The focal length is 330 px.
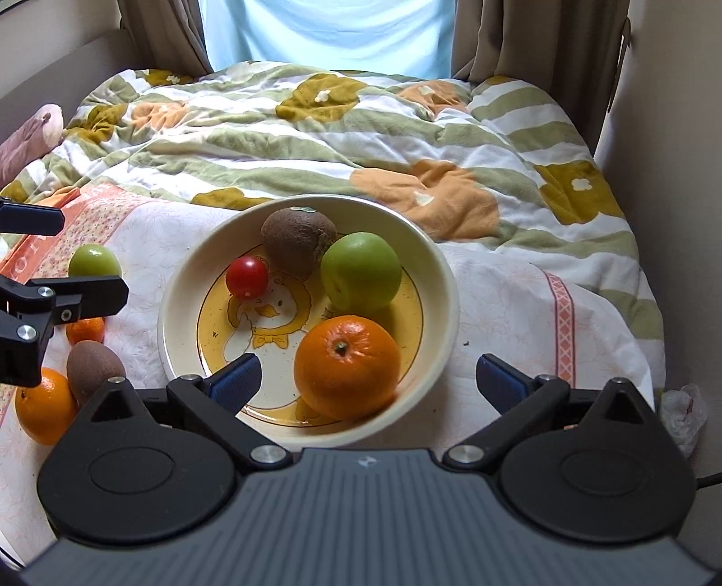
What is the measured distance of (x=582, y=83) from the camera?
2.836ft

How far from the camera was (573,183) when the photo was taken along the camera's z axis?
0.617m

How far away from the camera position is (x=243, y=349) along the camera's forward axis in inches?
8.45

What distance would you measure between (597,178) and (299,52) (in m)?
1.273

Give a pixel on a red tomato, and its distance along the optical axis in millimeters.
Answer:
[246,277], 225 millimeters

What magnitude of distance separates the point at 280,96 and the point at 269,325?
2.899 feet

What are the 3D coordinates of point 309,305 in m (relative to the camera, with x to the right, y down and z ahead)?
(-0.040, 0.020, 0.237)

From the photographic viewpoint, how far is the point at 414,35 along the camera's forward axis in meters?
1.085

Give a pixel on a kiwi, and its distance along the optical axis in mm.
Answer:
(298, 244), 231 mm

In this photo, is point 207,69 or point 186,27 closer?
point 186,27

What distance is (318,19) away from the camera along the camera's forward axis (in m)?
1.098

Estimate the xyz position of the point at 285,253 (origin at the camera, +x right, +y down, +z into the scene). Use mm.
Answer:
(-57, -17, 235)

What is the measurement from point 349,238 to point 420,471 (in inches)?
6.82

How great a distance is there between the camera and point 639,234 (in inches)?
28.76

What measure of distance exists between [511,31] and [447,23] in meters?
0.395

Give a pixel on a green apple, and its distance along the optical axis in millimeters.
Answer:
(361, 273), 201 millimeters

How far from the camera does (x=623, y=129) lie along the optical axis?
0.789m

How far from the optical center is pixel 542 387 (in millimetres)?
82

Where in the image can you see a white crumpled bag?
(684, 415)

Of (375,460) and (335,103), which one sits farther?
(335,103)

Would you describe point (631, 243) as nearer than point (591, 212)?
Yes

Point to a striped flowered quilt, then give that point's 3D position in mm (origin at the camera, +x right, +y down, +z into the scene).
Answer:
(361,135), at (-8, -313, 701)

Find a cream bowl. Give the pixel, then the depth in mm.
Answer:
(445, 289), 213 mm
